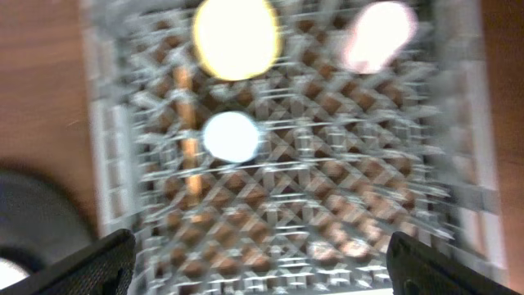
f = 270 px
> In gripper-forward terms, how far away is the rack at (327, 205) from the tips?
27.4 centimeters.
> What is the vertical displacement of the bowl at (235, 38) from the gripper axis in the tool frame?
5.6 centimeters up.
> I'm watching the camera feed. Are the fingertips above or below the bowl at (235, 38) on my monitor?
Below.
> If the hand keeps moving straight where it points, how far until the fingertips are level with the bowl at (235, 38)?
30.4 centimeters.
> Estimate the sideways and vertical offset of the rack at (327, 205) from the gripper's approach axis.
10.6 centimeters to the right and 18.8 centimeters down.
